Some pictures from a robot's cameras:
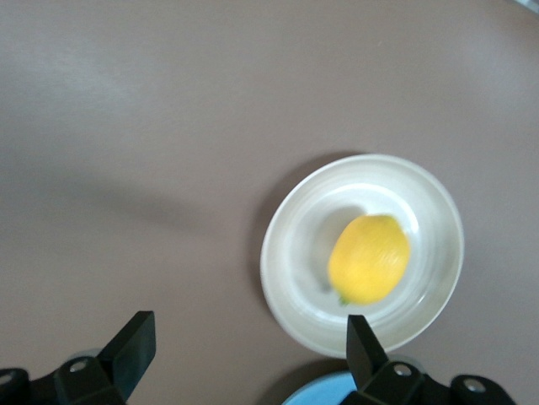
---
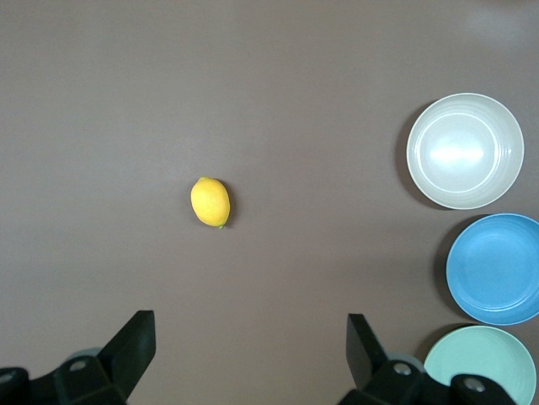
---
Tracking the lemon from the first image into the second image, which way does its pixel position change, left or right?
left
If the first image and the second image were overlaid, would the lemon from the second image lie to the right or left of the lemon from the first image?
left
